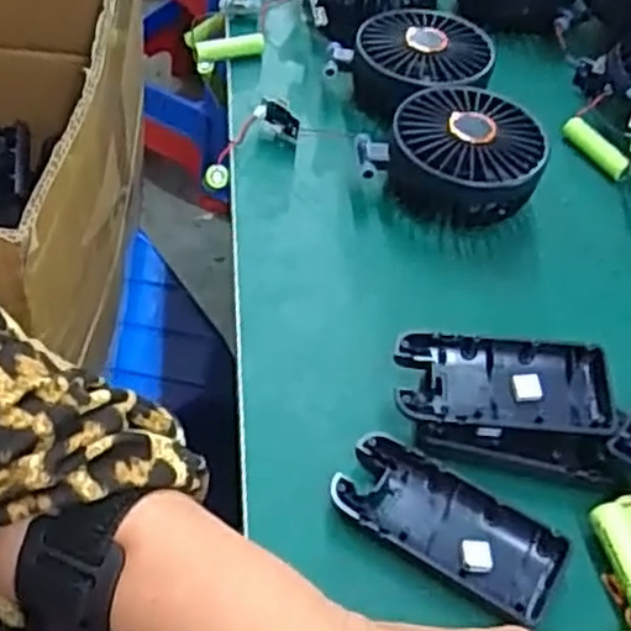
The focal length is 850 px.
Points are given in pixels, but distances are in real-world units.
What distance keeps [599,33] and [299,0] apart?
215 mm

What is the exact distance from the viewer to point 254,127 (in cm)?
52.3

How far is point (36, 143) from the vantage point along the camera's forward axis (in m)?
0.699

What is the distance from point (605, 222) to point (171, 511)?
1.108ft

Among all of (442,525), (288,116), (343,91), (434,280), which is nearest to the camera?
(442,525)

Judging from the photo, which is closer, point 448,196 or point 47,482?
point 47,482

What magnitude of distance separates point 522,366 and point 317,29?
0.308m

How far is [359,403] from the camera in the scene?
0.414 metres

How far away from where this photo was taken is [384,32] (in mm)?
555

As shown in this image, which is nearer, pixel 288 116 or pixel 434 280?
pixel 434 280

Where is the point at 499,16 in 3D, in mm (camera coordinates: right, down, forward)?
(132, -219, 629)

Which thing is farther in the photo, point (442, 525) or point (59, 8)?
point (59, 8)

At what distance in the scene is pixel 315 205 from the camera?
499 mm

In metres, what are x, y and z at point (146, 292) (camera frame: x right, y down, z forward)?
(-0.150, -0.021, 0.732)

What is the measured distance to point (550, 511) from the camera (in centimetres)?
39.3

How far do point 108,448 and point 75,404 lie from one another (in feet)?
0.061

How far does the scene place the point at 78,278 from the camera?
470 mm

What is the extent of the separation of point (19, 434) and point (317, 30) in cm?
41.6

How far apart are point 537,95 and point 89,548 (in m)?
0.454

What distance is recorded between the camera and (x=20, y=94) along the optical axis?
0.678 m

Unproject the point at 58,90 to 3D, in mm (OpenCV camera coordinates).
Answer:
(-212, -185, 669)

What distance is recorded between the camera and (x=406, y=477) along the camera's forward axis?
38.7 cm

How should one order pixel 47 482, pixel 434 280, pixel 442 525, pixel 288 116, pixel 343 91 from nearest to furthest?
pixel 47 482 → pixel 442 525 → pixel 434 280 → pixel 288 116 → pixel 343 91
